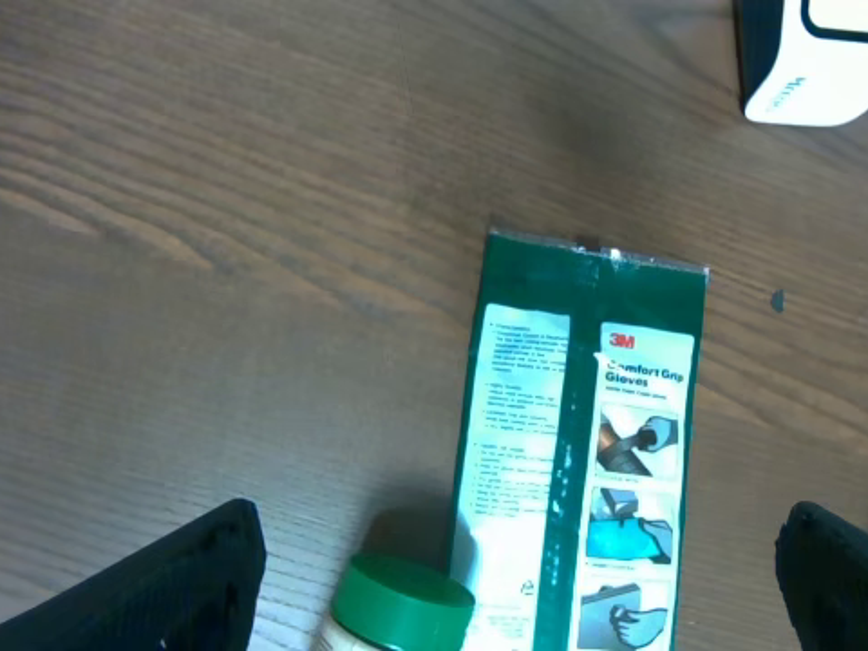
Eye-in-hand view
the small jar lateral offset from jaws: 2.0 in left
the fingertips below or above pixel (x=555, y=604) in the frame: above
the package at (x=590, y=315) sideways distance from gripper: 1.7 in right
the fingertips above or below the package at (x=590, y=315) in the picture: below
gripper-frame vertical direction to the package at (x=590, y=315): down
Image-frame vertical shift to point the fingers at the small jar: down
